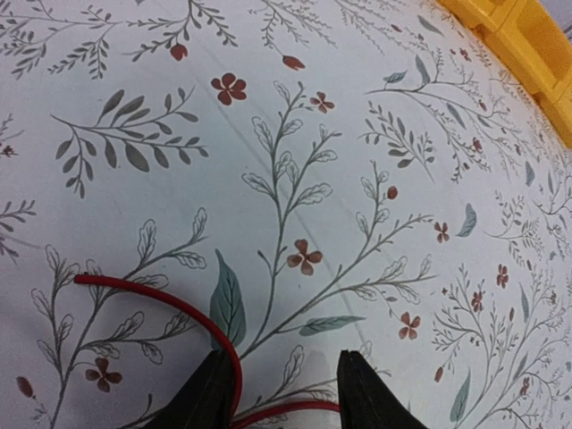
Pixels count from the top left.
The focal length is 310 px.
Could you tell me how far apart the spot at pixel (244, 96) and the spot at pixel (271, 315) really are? 9.2 centimetres
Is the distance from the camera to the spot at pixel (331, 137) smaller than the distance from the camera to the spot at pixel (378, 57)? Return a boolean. True
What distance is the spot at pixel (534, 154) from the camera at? 23.2 centimetres
